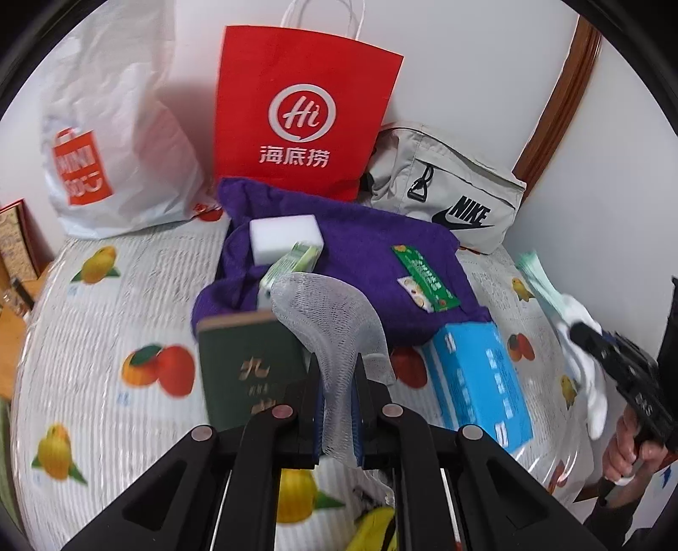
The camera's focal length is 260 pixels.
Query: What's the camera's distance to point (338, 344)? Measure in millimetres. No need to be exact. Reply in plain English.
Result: Around 121 mm.
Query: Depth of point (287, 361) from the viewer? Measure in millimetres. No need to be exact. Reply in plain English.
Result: 182 mm.
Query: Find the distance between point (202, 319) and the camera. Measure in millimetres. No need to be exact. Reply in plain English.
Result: Estimated at 183 mm.
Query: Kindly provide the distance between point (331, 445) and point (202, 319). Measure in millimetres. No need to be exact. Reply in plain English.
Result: The distance is about 137 mm.
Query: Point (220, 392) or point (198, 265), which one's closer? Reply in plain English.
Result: The closer one is point (220, 392).
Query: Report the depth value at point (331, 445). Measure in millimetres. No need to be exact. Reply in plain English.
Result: It's about 105 mm away.
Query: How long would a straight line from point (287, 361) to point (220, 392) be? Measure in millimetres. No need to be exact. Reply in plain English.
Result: 54 mm or so.
